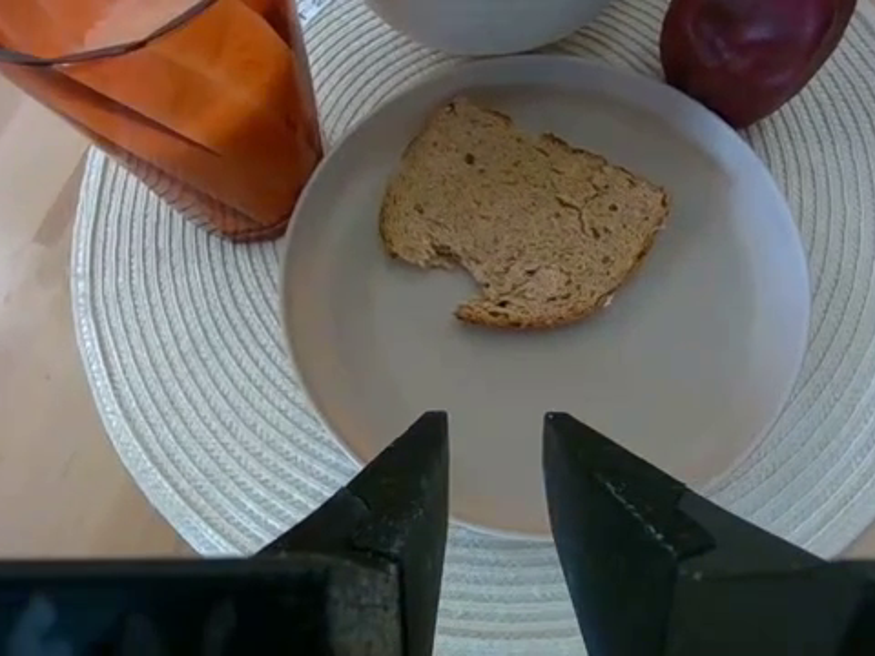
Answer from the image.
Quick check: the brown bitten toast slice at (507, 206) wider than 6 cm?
yes

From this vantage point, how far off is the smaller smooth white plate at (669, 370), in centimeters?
Depth: 20.9 cm.

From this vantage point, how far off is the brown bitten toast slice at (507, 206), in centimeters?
22.5 cm or so.

